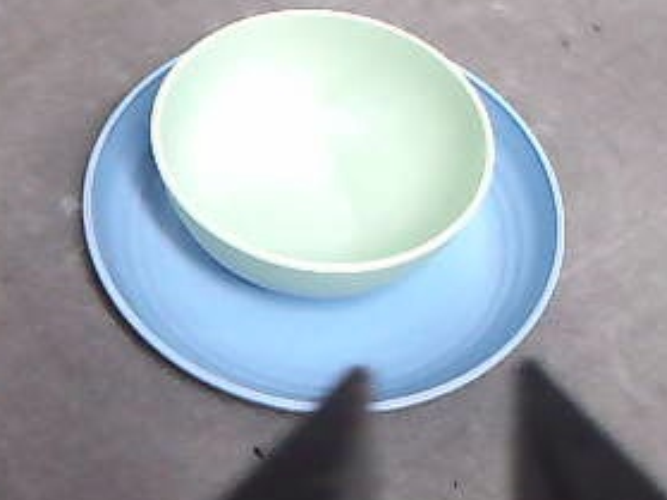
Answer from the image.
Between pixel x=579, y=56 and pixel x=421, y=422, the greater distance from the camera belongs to pixel x=579, y=56.
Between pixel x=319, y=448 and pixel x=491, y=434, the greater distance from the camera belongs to pixel x=491, y=434.
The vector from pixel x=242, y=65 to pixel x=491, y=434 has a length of 186 mm.
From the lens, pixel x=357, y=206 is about 474 mm away.
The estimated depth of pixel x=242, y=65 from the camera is 470 mm.
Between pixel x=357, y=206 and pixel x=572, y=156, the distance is 116 mm.
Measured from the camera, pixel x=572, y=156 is 516 mm away.
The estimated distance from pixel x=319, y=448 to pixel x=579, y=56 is 487 mm.
